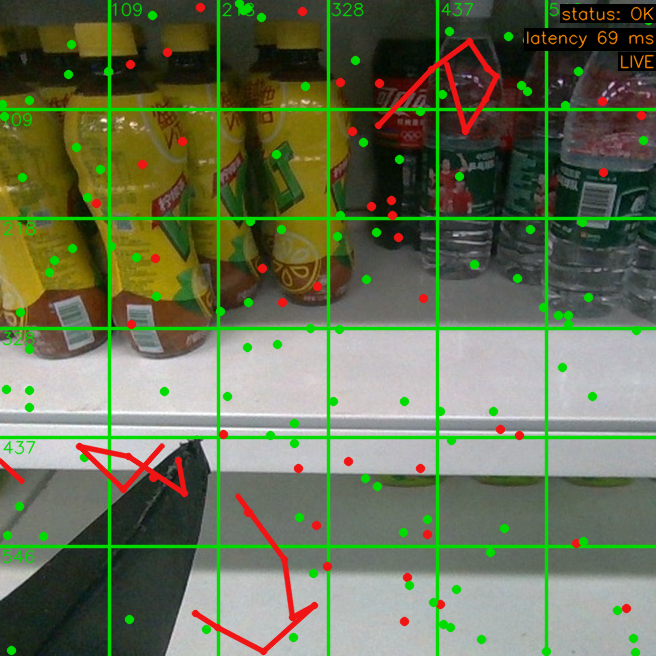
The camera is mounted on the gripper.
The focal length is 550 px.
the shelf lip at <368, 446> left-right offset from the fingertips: 1.4 cm left
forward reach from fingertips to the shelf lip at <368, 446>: 17.8 cm
